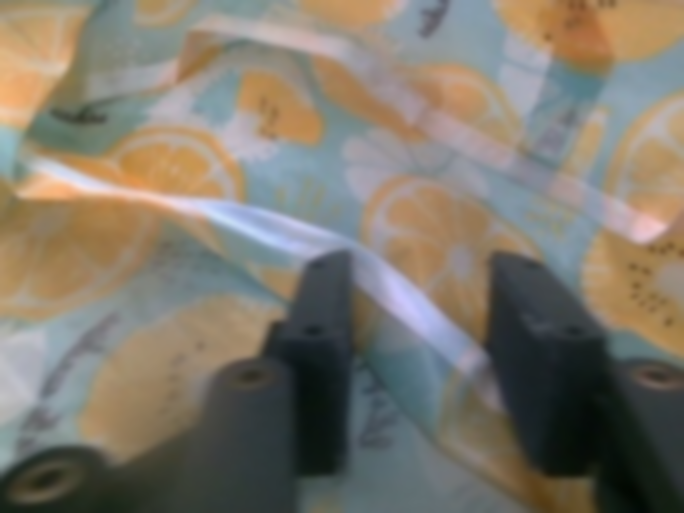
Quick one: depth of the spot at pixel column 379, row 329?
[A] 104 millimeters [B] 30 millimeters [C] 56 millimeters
A
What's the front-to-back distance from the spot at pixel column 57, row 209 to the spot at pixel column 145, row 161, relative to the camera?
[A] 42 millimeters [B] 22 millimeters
B
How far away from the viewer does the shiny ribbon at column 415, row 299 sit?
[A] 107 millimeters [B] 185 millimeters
A
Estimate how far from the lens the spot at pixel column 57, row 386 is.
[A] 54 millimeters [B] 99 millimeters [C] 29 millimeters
B
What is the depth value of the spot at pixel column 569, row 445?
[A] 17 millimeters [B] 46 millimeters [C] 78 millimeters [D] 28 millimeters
C
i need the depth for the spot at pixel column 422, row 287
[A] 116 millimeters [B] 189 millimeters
A
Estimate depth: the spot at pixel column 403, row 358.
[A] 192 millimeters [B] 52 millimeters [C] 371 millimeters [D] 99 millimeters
D
